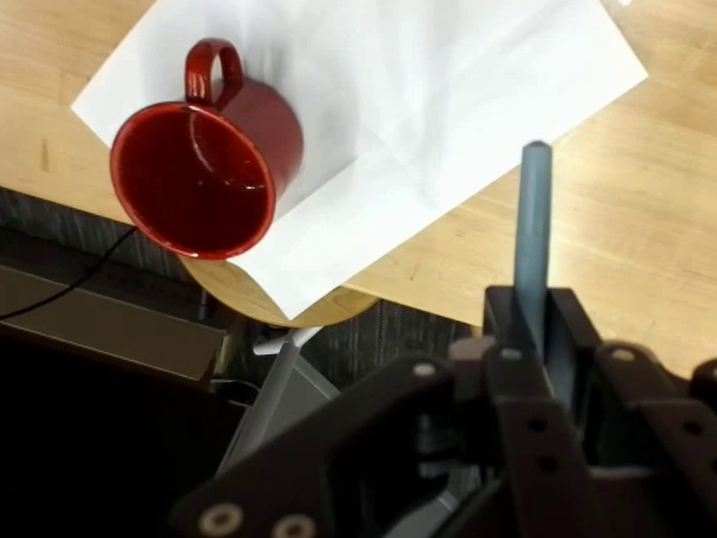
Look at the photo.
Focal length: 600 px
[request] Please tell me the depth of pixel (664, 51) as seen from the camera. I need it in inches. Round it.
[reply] 13
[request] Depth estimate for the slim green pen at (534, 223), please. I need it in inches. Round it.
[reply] 6
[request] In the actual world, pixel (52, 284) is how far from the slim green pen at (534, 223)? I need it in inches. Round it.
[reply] 63
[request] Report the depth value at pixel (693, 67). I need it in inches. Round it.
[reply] 13
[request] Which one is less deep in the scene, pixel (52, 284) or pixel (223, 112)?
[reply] pixel (223, 112)
